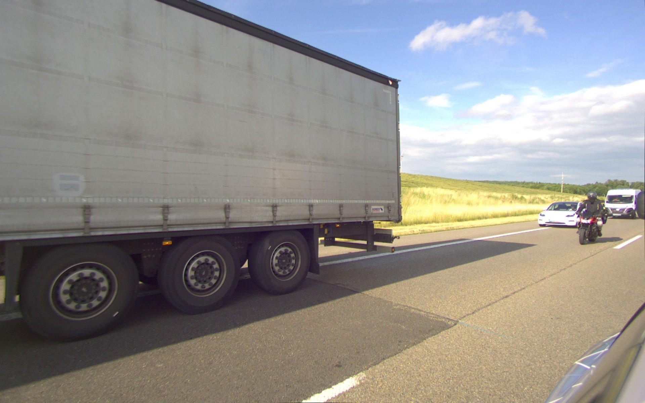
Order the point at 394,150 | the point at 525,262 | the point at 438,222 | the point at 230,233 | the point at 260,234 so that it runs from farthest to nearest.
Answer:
the point at 438,222
the point at 525,262
the point at 394,150
the point at 260,234
the point at 230,233

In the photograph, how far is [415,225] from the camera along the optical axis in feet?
64.7

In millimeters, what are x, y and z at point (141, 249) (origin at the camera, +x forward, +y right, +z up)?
(4254, -2257, -630)

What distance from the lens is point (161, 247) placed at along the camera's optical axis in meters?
4.41

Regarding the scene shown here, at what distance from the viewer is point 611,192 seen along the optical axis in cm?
2912

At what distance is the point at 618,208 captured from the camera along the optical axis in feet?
91.4

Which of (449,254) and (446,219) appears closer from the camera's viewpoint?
(449,254)

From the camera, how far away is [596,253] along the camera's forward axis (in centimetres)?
921

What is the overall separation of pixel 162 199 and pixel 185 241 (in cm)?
62

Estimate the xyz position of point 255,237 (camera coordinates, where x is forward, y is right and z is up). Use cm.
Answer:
(528, -100, -61)

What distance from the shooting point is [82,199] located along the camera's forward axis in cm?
346

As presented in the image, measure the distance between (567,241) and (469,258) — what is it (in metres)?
5.92

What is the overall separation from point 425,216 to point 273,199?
59.4ft

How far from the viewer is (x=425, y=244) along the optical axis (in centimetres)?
1117

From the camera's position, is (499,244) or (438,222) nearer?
(499,244)

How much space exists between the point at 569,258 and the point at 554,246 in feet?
7.93

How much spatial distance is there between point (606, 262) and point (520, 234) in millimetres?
6294

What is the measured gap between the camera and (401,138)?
23.7ft

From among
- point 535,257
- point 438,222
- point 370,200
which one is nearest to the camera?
point 370,200

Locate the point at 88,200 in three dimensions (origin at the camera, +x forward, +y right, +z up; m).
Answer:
(3.49, -2.40, -0.03)

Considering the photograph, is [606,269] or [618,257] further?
[618,257]

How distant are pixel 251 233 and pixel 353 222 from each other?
95.4 inches

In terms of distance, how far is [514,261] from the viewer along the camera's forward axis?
7930 mm
